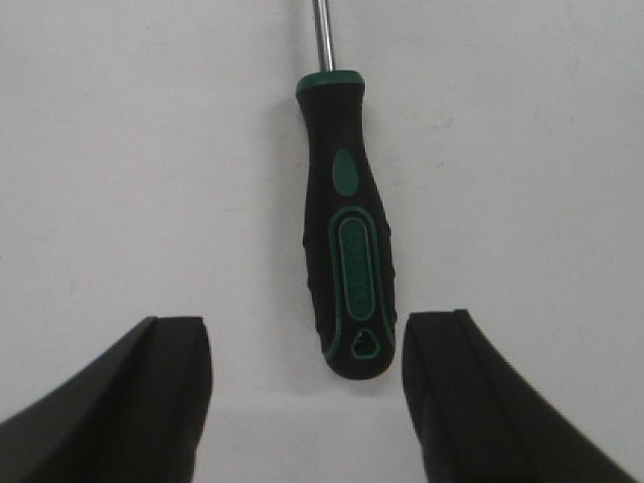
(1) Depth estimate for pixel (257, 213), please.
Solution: About 22 cm.
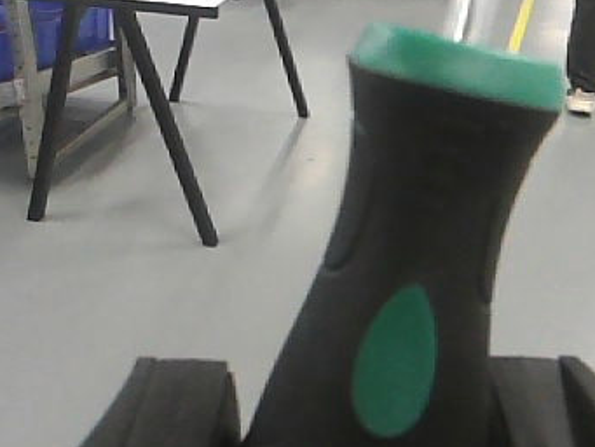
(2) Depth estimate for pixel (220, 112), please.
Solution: About 317 cm.
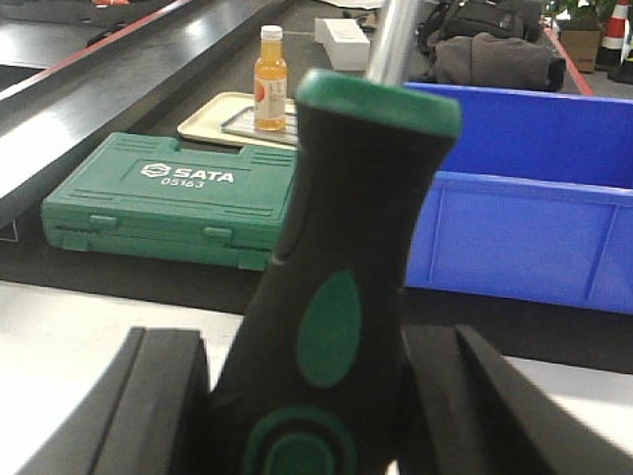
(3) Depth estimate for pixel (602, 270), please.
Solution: About 80 cm.
